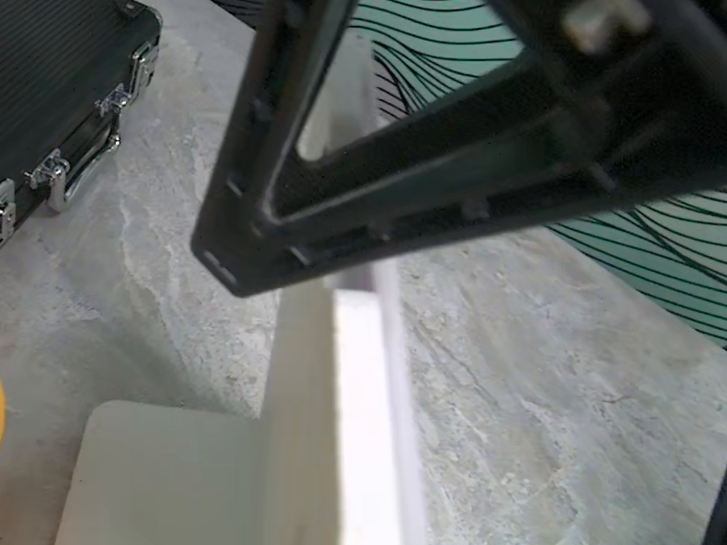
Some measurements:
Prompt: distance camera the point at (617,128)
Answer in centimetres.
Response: 8.7

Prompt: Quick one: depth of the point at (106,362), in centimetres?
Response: 32.8

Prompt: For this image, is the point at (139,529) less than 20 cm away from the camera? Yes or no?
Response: No.

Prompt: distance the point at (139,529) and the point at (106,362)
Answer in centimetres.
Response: 9.4

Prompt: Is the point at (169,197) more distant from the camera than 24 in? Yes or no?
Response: No.

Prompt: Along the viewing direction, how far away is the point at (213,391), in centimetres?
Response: 35.0

